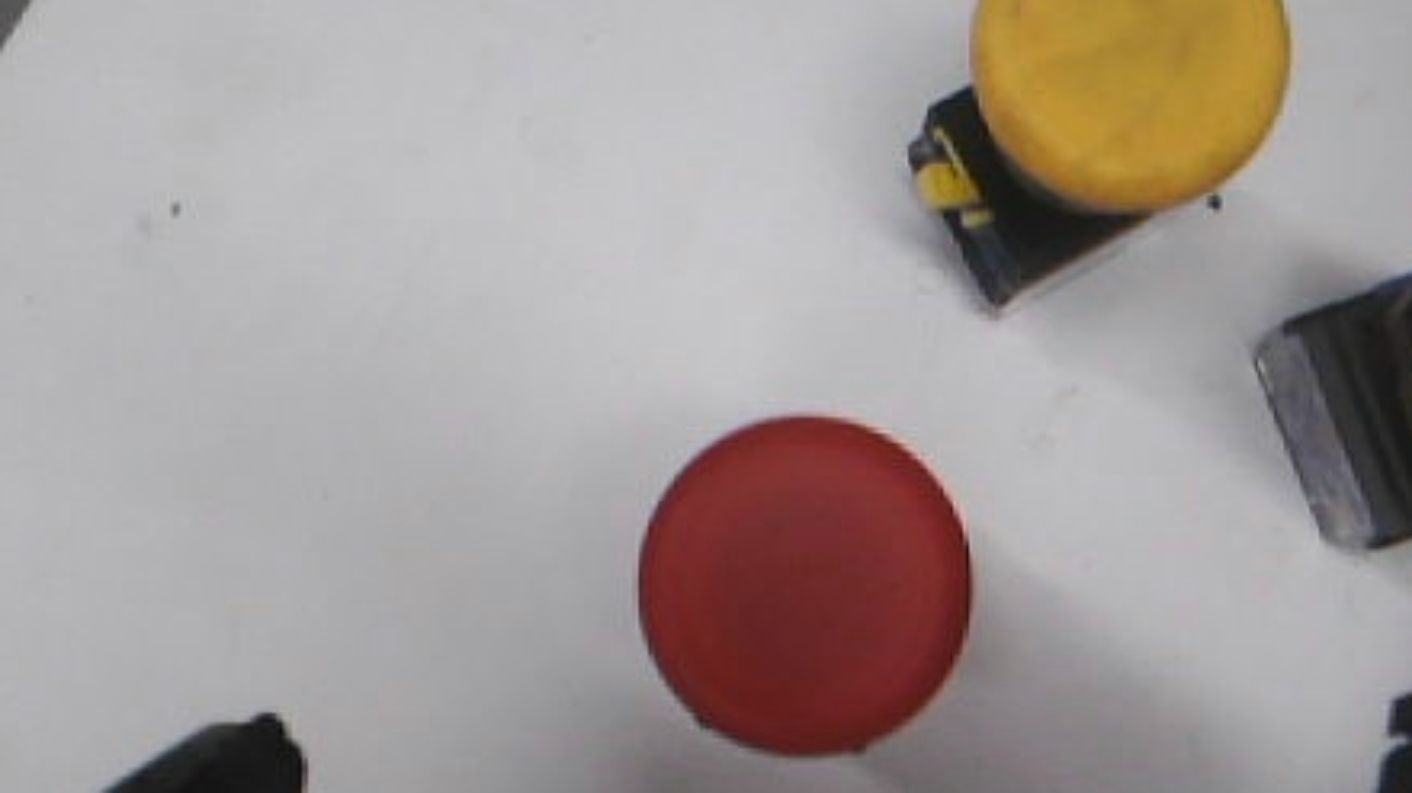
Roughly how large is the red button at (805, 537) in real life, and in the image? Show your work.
Real size ~ 3.8 cm
Edges: (805, 418), (805, 752)
Apparent size = 752 - 418 = 334 px
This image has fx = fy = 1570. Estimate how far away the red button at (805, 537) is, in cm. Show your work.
Distance = focal length * real size / apparent size = 1570 * 3.8 / 334 = 17.9 cm
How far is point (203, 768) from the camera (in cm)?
10.0
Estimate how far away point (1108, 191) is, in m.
0.19
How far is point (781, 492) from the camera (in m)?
0.18
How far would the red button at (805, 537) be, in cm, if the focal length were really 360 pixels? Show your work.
Distance = focal length * real size / apparent size = 360 * 3.8 / 334 = 4.1 cm
